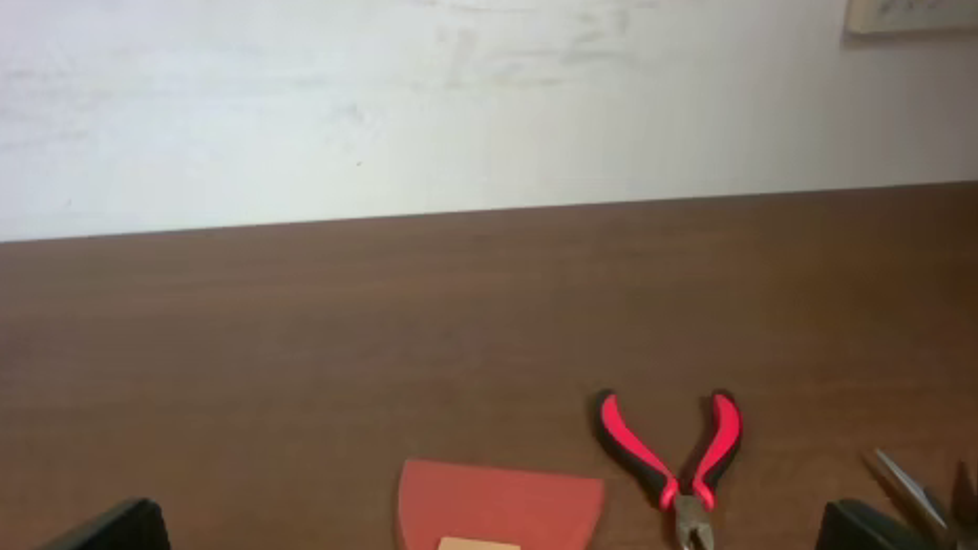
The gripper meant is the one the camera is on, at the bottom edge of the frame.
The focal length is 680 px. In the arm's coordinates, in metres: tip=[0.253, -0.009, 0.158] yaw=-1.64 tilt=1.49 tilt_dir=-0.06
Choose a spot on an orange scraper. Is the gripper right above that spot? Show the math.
Orange scraper: pixel (494, 523)
Where the gripper would land: below the picture
Offset right in the picture ≈ -0.004 m
Offset up in the picture ≈ 0.146 m
Picture right, in the arm's axes = (cos(yaw), sin(yaw)) = (cos(-1.64), sin(-1.64)) = (-0.069, -0.998)
Picture up, in the arm's axes = (-sin(yaw), cos(yaw)) = (0.998, -0.069)
Move = offset right * picture right + offset up * picture up = -0.004 * (-0.069, -0.998) + 0.146 * (0.998, -0.069) = (0.146, -0.006) m
New position = tip + move = (0.253, -0.009) + (0.146, -0.006) = (0.399, -0.015) m
Length of the move = sqrt(0.146^2 + (-0.006)^2) = 0.146 m
Lined up (within 0.02 m)? 0.146 >= 0.02, so no
